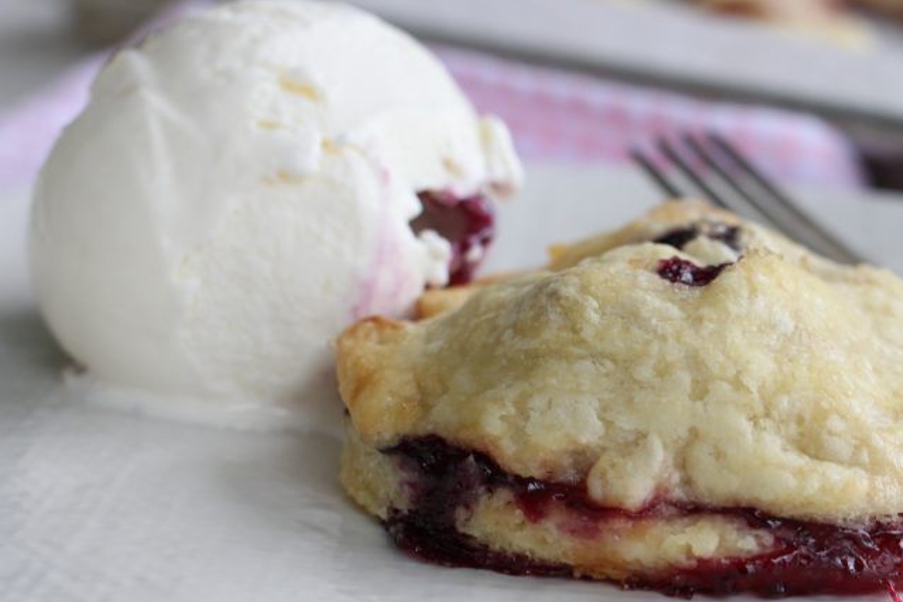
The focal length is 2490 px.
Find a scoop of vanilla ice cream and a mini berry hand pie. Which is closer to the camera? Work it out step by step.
Scoop of vanilla ice cream: pixel (252, 197), depth: about 29.1 cm
Mini berry hand pie: pixel (698, 422), depth: about 26.1 cm
Comparison: 26.1 < 29.1
Closer to the camera: mini berry hand pie
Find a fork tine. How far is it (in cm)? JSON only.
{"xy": [787, 207], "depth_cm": 34.7}
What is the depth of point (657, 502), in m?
0.26
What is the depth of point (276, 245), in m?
0.29
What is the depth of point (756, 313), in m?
0.27
